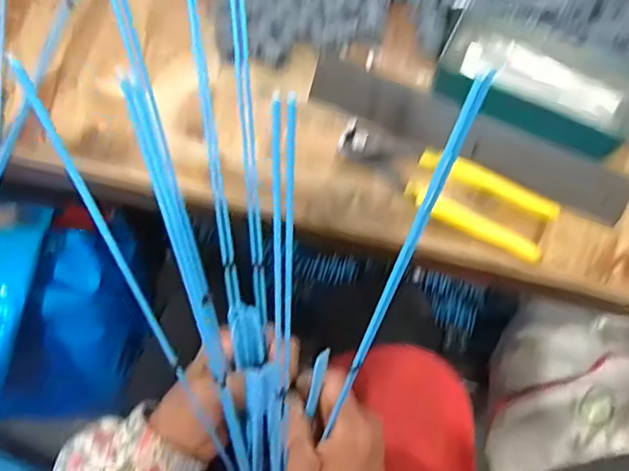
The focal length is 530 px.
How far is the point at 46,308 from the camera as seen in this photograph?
690mm

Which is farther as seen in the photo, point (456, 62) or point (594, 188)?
point (456, 62)

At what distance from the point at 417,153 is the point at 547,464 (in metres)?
0.539

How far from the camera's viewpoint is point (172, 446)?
0.369m

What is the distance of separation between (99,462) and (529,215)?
349 millimetres

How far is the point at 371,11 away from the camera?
1.476ft

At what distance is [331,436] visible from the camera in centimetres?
33.9

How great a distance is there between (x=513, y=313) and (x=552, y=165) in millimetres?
646

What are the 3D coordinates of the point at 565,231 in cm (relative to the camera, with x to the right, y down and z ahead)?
(18.6, -0.3, 39.5)

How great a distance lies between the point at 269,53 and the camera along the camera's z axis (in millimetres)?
422

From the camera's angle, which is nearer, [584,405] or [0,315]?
[0,315]

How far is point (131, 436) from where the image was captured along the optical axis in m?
0.367

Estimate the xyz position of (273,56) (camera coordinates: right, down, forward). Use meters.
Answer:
(-0.032, -0.141, 0.420)

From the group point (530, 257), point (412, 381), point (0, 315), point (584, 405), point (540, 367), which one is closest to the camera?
point (530, 257)

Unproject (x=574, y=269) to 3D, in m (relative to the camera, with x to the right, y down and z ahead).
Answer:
(0.186, 0.025, 0.382)

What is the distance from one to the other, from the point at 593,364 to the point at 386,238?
43.7cm

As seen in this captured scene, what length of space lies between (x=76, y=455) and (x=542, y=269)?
1.188ft

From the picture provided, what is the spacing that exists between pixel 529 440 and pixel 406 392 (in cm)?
36.5

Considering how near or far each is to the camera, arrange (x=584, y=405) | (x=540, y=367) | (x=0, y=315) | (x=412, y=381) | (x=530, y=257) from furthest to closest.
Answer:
(x=540, y=367) > (x=584, y=405) > (x=0, y=315) > (x=412, y=381) > (x=530, y=257)

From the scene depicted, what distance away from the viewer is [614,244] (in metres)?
0.391

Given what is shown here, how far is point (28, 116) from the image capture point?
410 mm

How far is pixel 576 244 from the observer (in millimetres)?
390

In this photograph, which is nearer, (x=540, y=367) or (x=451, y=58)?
(x=451, y=58)
